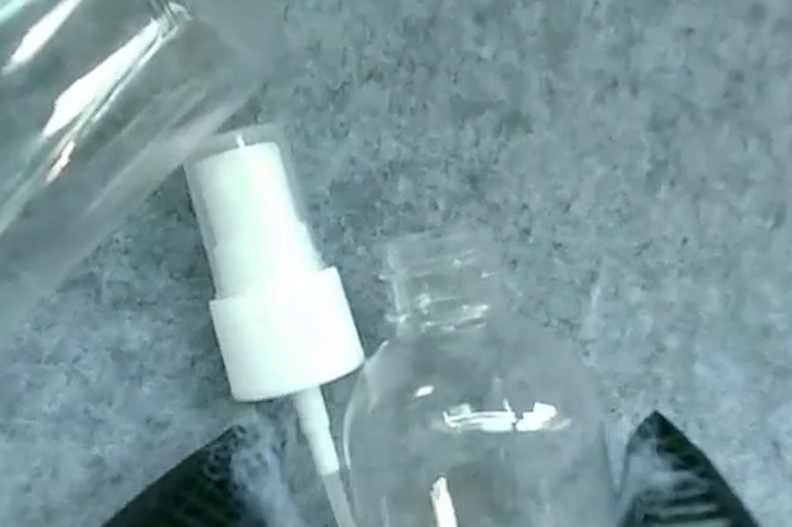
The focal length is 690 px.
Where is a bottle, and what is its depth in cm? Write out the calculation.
Location: (475, 459)
Opposite edges: (348, 480), (603, 442)
Span in the image = √((603 − 348)² + (480 − 442)²) = 258 px
Physical span ≈ 5.3 cm
Depth = focal length × physical span ÷ span in the image = 690 × 5.3 ÷ 258 = 14.2 cm
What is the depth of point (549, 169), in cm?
13.1
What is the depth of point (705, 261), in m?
0.140
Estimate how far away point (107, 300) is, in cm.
12.0
